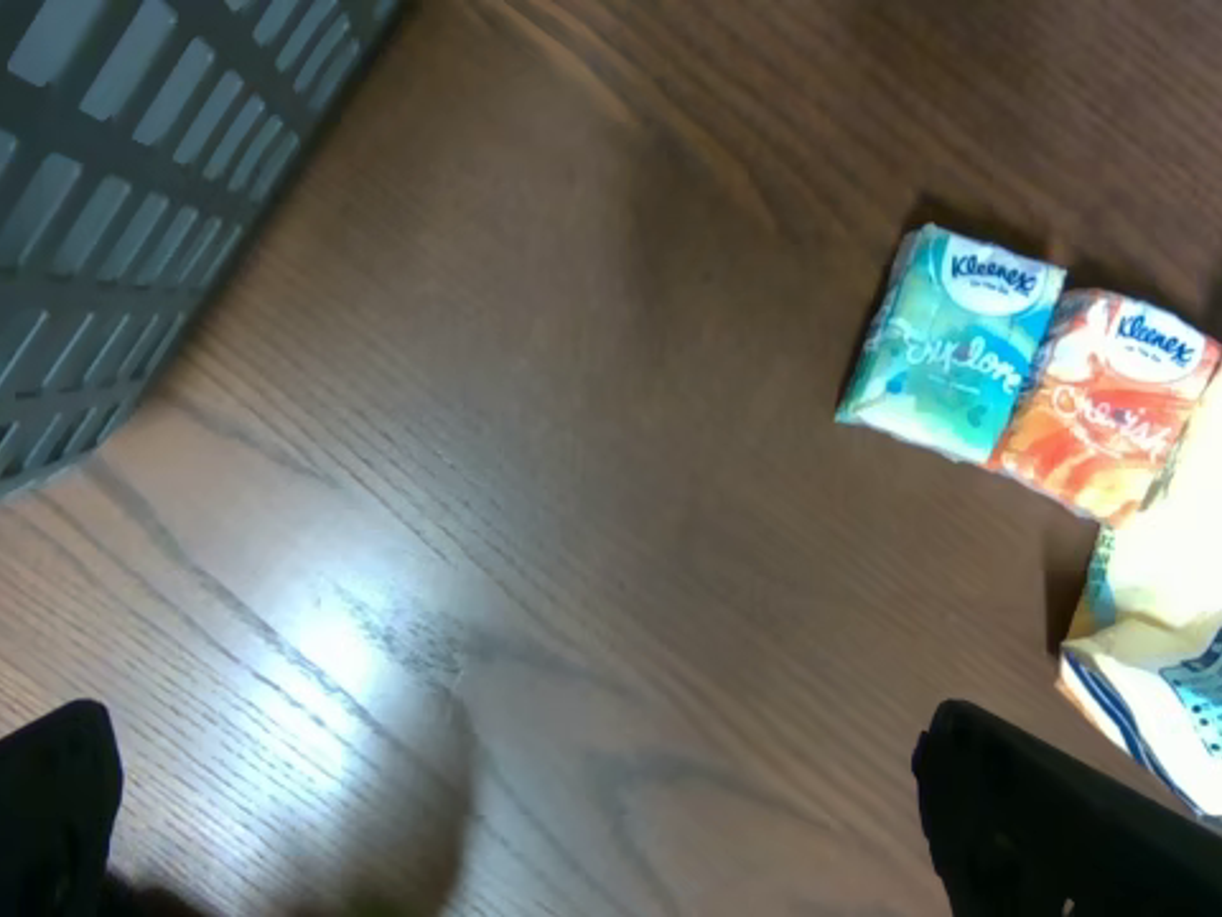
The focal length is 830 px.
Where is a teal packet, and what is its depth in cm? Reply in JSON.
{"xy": [958, 322], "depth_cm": 28.7}
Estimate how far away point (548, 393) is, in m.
0.328
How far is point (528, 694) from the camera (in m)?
0.340
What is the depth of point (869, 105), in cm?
31.0
